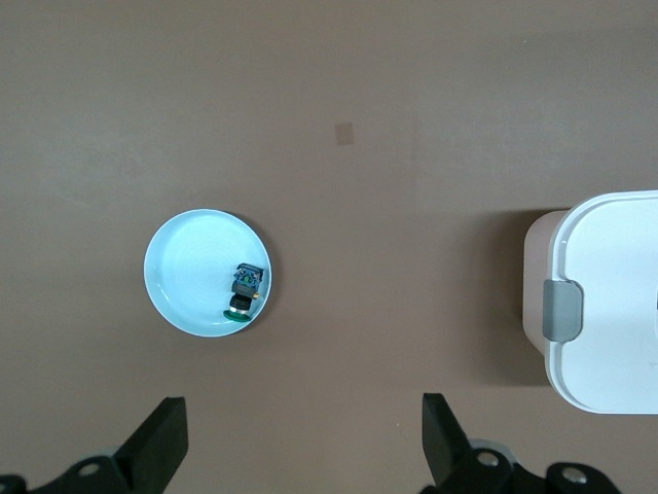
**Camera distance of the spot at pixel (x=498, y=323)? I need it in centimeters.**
56.7 centimeters

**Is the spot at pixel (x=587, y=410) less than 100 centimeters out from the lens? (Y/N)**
Y

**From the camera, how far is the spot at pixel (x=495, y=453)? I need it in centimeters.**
10.4 centimeters

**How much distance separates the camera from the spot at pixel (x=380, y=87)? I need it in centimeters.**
53.7 centimeters

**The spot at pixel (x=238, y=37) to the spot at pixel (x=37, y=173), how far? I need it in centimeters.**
35.3 centimeters

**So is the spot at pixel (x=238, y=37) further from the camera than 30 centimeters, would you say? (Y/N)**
Y

